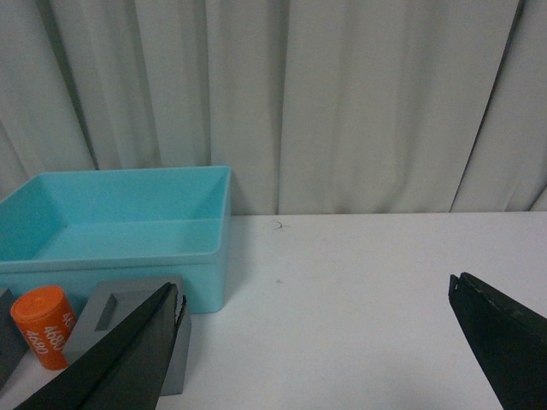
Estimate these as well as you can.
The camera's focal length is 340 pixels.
Which side of the matte gray square-recessed cube @ (114,298) are the gripper jaws on in the image, right or left? Answer: right
Does 3 in of forward motion undershoot the cylinder, in terms of where the gripper's fingertips end up? Answer: yes
Moving 10 in along the pointing direction, do the gripper's fingertips undershoot the matte gray square-recessed cube @ (114,298)? Answer: no
What's the sideways direction that gets the gripper clear of the cylinder? Answer: right
